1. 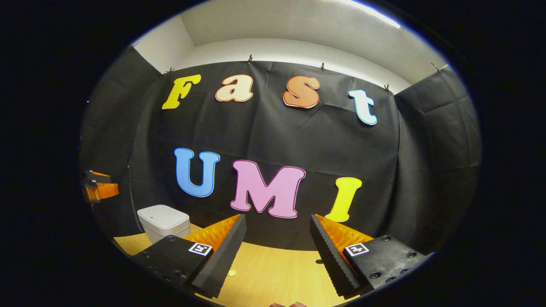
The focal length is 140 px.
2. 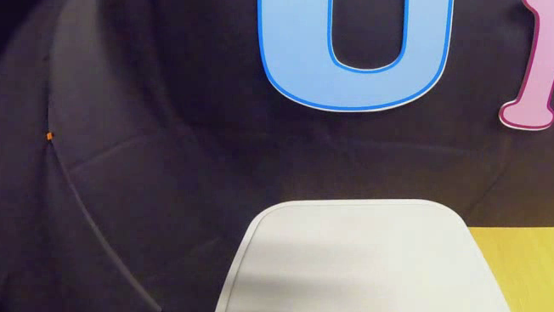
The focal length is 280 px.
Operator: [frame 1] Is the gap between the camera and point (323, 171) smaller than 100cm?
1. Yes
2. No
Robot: 1. Yes
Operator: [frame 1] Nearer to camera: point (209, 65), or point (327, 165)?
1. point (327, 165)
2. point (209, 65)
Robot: 1. point (327, 165)
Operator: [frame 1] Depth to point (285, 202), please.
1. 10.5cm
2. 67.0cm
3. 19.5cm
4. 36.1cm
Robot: 2. 67.0cm
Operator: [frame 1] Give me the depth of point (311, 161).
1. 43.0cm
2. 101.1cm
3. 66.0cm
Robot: 3. 66.0cm
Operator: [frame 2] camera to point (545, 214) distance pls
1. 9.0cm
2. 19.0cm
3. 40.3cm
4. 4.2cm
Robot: 3. 40.3cm
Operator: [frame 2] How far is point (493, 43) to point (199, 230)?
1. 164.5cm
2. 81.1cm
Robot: 2. 81.1cm
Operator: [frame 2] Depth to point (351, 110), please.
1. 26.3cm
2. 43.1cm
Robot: 2. 43.1cm
